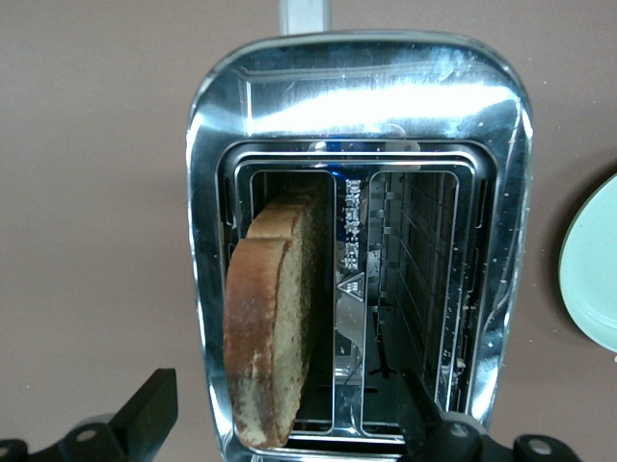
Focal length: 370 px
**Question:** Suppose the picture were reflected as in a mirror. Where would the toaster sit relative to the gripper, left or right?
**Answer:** left

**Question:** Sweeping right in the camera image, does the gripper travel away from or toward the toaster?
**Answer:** toward

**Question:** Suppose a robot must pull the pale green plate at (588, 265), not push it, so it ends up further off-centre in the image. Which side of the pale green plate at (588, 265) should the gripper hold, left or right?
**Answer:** right

